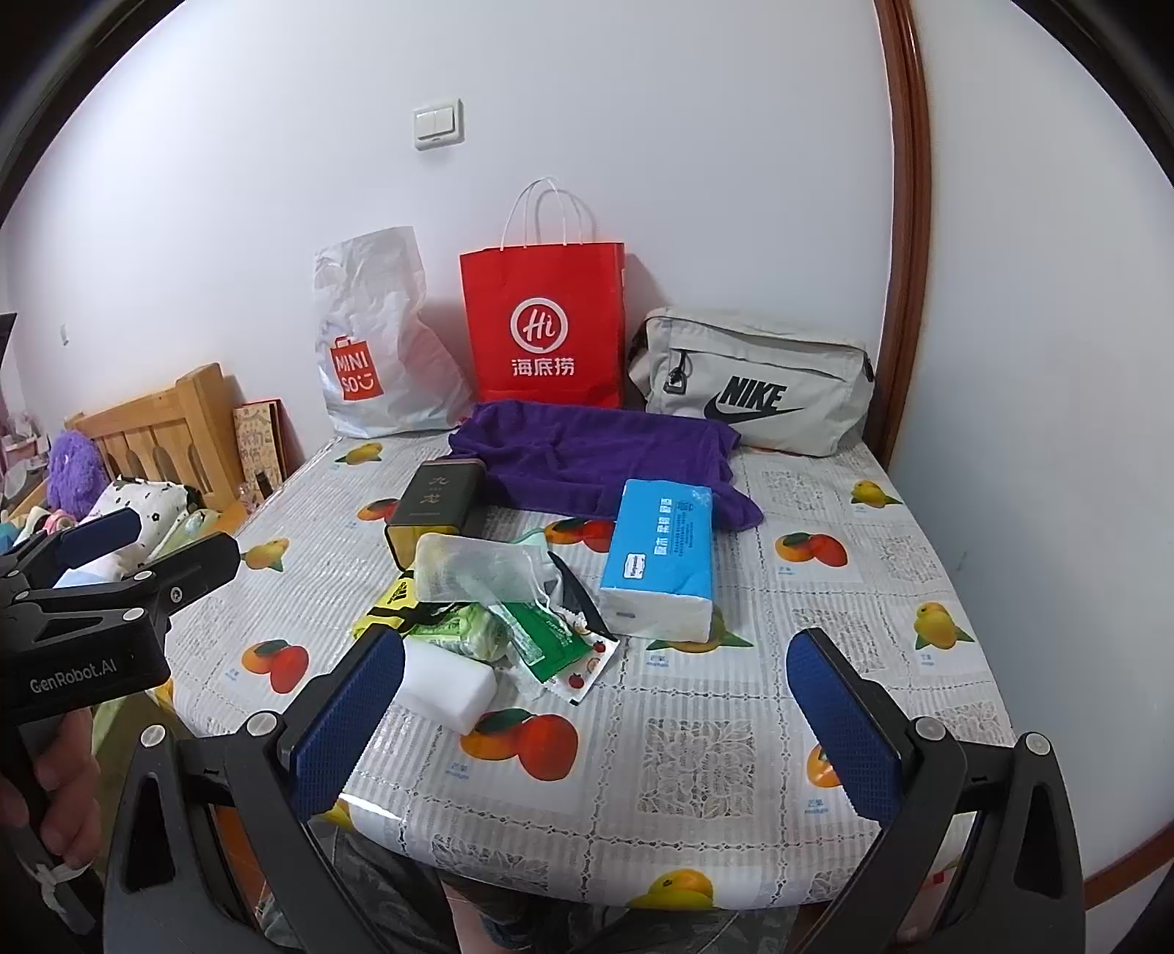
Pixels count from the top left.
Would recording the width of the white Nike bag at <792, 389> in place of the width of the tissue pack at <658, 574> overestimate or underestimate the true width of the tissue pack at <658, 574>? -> Overestimate
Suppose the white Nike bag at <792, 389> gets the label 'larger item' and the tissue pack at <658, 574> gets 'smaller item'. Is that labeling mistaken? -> No
